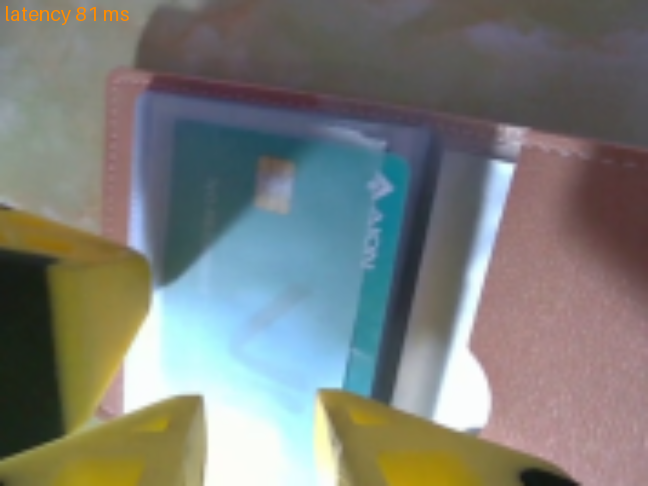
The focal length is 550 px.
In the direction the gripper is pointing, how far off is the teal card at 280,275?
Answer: 30 millimetres
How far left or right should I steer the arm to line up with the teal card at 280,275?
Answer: 5 millimetres right
